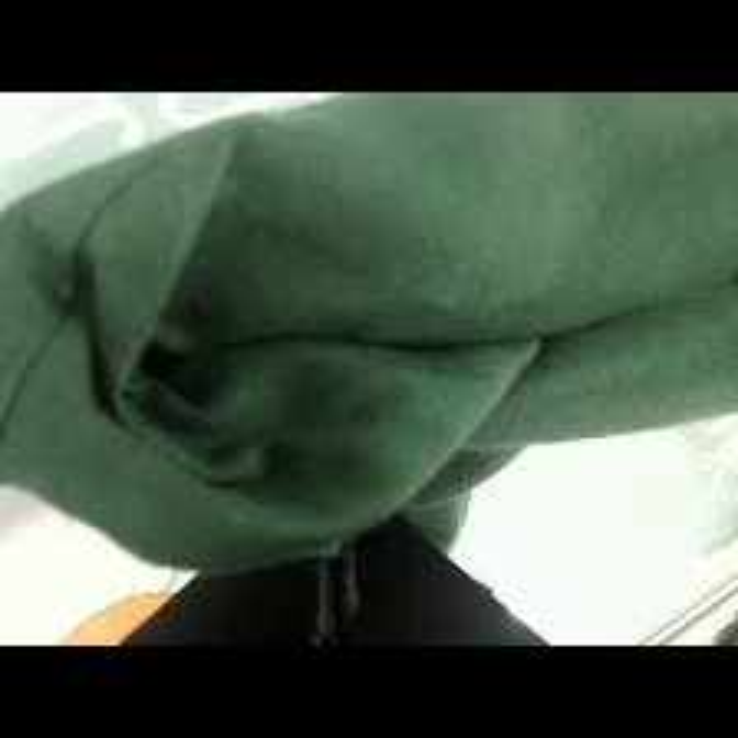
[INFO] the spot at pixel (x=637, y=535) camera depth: 306 millimeters
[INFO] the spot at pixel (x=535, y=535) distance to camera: 257 millimeters
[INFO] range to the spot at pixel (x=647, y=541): 316 millimeters
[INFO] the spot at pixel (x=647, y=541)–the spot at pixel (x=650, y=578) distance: 33 millimeters
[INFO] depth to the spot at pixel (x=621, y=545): 302 millimeters
